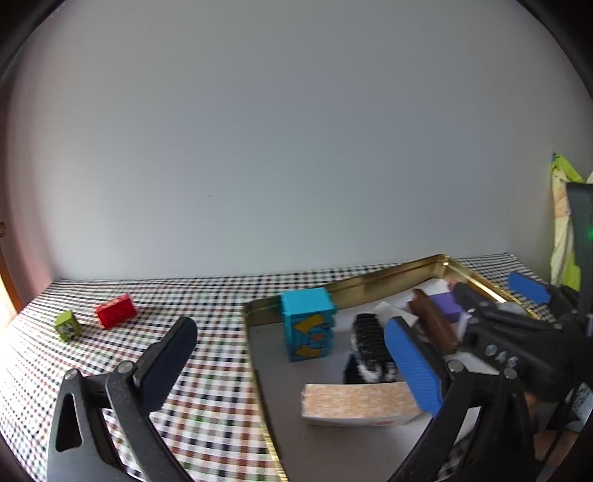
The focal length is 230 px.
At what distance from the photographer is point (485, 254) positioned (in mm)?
358

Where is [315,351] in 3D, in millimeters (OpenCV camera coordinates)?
(24, 92, 198)

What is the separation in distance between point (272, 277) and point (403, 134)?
299mm

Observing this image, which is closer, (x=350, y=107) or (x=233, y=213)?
(x=350, y=107)

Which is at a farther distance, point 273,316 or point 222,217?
point 222,217

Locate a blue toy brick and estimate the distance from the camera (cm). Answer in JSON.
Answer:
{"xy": [308, 325], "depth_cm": 18.4}

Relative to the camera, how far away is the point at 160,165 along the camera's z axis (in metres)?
0.287

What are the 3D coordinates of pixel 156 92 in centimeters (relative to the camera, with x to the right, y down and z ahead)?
(-20.2, -24.5, 23.5)

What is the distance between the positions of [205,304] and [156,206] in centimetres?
17.6

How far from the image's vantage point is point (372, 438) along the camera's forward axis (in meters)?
0.117

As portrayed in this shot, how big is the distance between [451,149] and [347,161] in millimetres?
192

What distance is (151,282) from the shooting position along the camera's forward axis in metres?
0.340

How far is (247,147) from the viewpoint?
0.283 m

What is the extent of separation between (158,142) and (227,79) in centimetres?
14.0

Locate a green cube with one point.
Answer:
(68, 325)

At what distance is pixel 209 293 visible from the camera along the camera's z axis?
314mm

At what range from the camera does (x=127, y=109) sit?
240 mm

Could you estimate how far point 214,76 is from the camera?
234mm

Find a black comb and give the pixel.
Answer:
(371, 343)

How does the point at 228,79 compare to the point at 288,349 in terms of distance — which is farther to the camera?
the point at 228,79

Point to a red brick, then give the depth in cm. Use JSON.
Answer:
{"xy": [116, 310], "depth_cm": 24.6}

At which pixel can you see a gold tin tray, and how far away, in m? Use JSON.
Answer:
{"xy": [371, 284], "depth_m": 0.255}

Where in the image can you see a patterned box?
(356, 402)
